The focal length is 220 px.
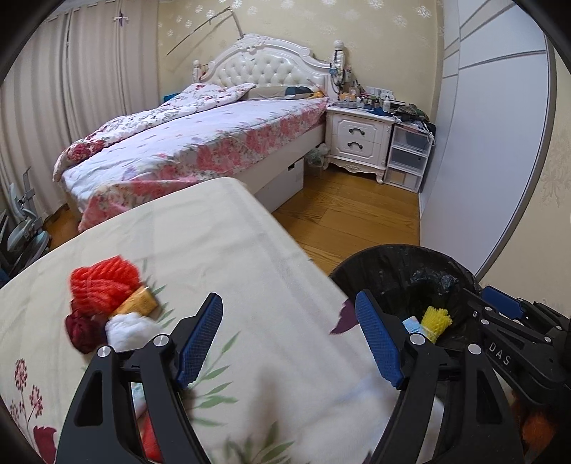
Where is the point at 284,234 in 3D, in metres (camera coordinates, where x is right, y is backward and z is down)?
(-0.005, -0.247, -0.006)

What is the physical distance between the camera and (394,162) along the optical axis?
1.544 metres

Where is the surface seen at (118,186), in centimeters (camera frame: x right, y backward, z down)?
(-41.0, -39.7, -12.8)

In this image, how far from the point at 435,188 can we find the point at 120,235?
1.402 m

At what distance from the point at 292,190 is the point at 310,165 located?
1.048ft

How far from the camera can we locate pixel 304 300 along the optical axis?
0.601ft

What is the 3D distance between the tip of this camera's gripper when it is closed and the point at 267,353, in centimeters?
5.6

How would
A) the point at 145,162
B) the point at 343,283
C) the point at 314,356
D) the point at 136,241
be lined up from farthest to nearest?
the point at 145,162 > the point at 343,283 > the point at 136,241 > the point at 314,356

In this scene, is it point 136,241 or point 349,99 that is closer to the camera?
point 136,241

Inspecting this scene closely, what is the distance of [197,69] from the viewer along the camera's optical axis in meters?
1.999

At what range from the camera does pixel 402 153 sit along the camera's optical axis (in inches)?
57.92

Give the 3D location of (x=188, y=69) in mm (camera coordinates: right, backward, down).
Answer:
(-1361, -2070, -2327)

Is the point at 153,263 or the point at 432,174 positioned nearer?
the point at 153,263

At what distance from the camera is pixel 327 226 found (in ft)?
4.146

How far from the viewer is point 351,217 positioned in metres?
1.328

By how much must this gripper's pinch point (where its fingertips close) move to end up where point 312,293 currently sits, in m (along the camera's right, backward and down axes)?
(0.021, -0.058, 0.013)

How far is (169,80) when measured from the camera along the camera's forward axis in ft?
7.210

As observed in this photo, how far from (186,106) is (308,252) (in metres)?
1.323

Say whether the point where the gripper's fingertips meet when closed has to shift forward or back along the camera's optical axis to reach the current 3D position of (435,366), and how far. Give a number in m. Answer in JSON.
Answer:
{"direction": "back", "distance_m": 0.076}

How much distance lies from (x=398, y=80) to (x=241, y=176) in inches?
66.84

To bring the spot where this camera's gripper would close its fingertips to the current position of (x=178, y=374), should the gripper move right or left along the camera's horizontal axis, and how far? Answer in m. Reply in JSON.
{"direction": "left", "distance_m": 0.039}

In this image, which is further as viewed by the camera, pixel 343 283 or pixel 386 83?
pixel 386 83

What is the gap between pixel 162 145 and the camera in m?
0.628

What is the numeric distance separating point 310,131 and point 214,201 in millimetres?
1320

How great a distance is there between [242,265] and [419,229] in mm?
1372

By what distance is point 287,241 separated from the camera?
0.784 ft

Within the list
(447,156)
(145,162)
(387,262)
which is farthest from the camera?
(447,156)
